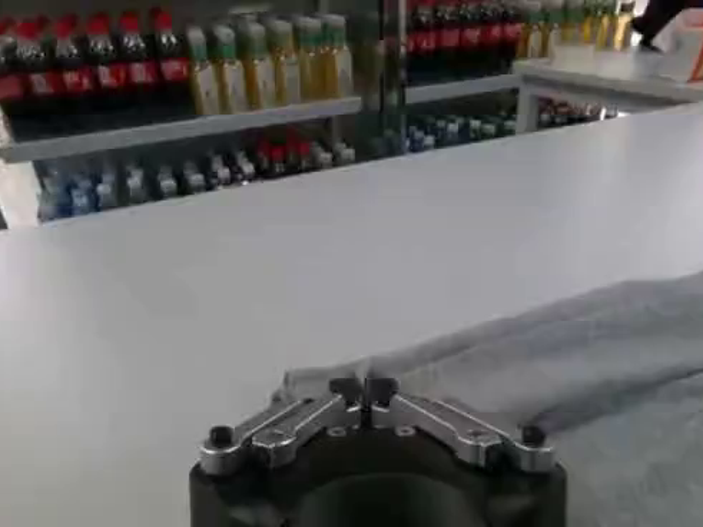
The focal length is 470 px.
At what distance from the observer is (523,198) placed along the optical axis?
44.8 cm

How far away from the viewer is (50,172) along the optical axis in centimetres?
132.2

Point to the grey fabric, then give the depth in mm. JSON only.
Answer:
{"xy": [647, 358], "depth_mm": 249}

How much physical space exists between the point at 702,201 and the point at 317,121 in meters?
1.236

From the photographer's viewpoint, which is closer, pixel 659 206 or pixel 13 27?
pixel 659 206

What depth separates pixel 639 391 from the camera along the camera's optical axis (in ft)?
0.757

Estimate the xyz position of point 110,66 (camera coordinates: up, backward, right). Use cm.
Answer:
(45.2, -106.4, -55.3)

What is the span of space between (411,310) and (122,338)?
7.06 inches

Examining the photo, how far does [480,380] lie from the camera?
0.240m

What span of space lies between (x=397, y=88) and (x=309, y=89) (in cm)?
23.7

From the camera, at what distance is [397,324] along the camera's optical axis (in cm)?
28.4

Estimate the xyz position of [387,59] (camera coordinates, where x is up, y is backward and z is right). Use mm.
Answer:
(510, -1190, 89)

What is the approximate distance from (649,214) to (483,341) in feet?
0.788

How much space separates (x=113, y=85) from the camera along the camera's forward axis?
3.536ft

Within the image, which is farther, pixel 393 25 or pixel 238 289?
pixel 393 25

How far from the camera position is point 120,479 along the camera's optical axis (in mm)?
197

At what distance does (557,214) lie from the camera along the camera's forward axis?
0.413 metres

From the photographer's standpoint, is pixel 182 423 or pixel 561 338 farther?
pixel 561 338
